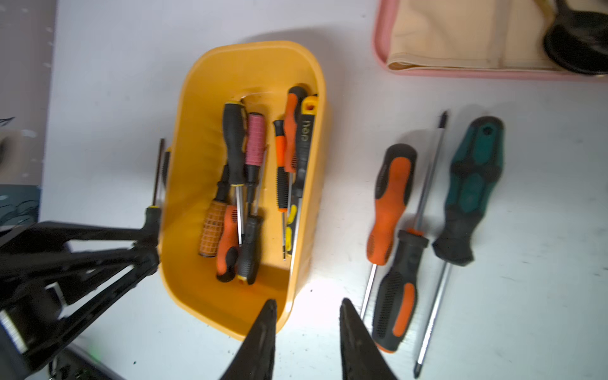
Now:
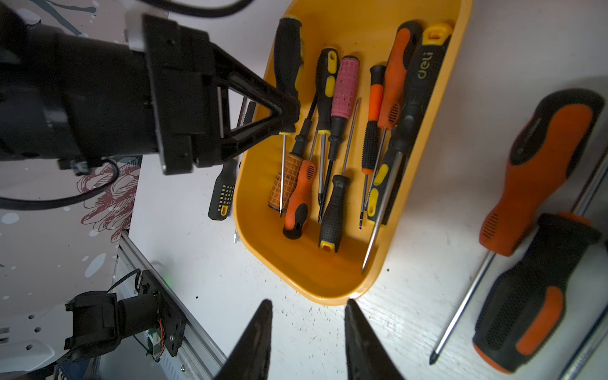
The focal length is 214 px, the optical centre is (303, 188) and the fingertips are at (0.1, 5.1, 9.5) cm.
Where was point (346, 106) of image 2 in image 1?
[255, 156]
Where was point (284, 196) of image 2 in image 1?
[212, 242]
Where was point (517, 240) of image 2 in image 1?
[387, 252]
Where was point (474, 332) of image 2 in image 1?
[372, 328]
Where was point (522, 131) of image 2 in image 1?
[378, 173]
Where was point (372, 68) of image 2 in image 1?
[274, 121]
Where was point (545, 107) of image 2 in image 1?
[387, 157]
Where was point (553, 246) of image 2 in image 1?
[405, 254]
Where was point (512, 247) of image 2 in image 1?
[385, 258]
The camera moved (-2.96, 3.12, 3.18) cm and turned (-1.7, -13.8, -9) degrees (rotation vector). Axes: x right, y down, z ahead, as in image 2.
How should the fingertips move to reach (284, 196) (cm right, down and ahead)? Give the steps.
Same point in image 1: (212, 242)
Lens distortion: small, but non-square pixels can throw off triangulation
Depth ≈ 24.2 cm
Right of the camera = (x - centre x) * depth / focal length = (284 - 303) * 24.2 / 214 = -2.1 cm
Down from the camera = (y - centre y) * depth / focal length = (196 - 188) * 24.2 / 214 = 0.9 cm
From the fingertips = (right, down, depth) - fingertips = (-2.1, 0.9, 24.2) - (0.1, 5.1, 9.5) = (-2.2, -4.2, 14.7) cm
Would the fingertips close on that exact spot? no
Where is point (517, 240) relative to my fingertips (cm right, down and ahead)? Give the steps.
Same point in image 1: (387, 252)
Lens distortion: small
With the camera's turn undone = (387, 252) rotated by (1.7, 13.8, 9) degrees = (440, 271)
Parallax in x = 440 - 517 = -77 px
Pixels from centre = 440 - 303 = 137 px
Depth = (focal length * move right - pixels from centre * move ahead) / parallax = (214 * (-2.96) - 137 * 3.18) / (-77) = (-633.44 - 435.66) / (-77) = -1069.1 / (-77) = 13.9 cm
Right of the camera ≈ 14.0 cm
Down from the camera ≈ 3.2 cm
From the fingertips = (right, down, depth) - fingertips = (14.0, 3.2, 13.9) - (0.1, 5.1, 9.5) = (13.9, -1.9, 4.4) cm
Would the fingertips close on that exact spot? no
